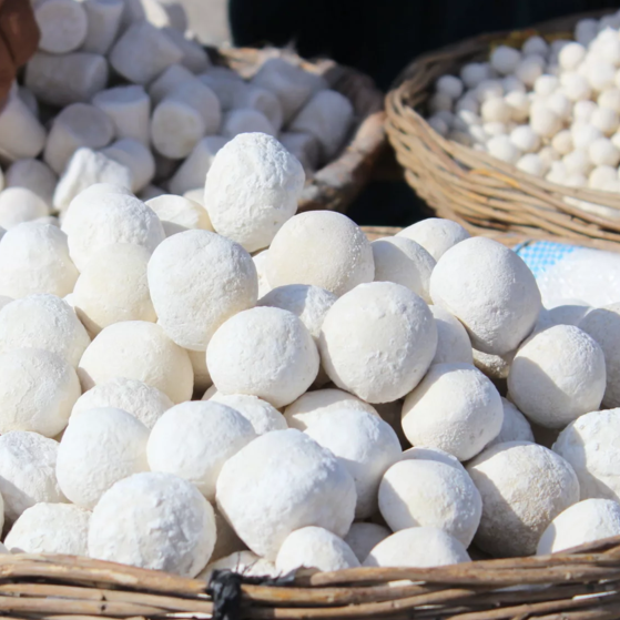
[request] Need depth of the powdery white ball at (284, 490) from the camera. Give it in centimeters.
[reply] 49.2 cm
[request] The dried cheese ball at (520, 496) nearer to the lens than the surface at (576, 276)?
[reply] yes
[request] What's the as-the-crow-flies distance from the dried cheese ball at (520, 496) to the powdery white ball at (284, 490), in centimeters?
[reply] 9.4 cm
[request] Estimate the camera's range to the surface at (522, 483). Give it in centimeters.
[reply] 53.0 cm
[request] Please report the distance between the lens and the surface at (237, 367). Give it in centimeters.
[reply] 54.5 cm
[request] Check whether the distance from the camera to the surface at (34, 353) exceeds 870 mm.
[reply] no
